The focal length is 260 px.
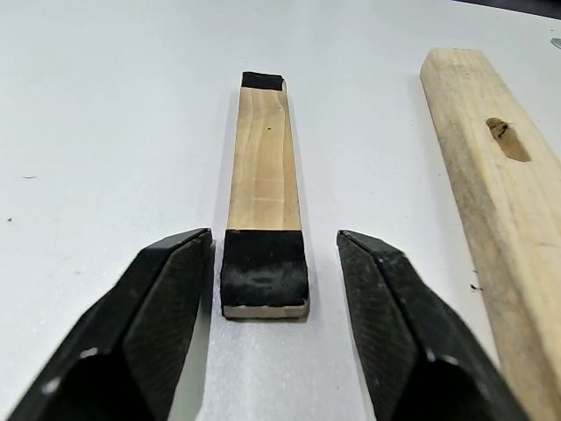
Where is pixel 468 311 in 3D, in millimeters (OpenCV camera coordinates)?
(67, 31, 95)

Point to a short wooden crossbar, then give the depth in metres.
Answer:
(266, 167), 0.114 metres

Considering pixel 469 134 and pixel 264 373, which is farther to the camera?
pixel 469 134

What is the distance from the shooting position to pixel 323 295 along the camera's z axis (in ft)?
0.314

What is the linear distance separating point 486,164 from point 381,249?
3.09 inches

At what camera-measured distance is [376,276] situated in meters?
0.068

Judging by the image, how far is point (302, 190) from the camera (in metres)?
0.122

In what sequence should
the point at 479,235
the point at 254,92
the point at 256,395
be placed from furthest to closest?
the point at 254,92
the point at 479,235
the point at 256,395

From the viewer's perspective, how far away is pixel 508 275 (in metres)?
0.087

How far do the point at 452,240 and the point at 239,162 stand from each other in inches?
3.82

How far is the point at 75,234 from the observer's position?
101 mm

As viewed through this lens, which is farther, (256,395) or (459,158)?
(459,158)

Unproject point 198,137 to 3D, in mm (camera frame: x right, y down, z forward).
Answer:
(-42, -44, 134)

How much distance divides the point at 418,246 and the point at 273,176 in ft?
0.220

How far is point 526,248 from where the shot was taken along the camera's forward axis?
0.088m

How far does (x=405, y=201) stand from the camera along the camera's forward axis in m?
0.124

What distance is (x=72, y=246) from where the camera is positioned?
98mm

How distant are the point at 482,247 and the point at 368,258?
0.060 metres
